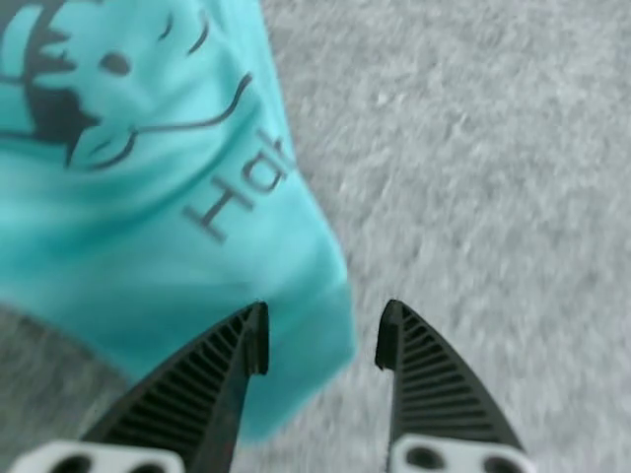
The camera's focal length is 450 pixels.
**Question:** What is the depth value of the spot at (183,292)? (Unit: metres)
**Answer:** 0.144 m.

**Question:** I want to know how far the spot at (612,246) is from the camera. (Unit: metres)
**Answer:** 0.163 m.

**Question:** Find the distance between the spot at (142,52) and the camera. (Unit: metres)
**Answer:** 0.144 m.

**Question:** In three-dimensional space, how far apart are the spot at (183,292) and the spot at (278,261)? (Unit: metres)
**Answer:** 0.032 m.

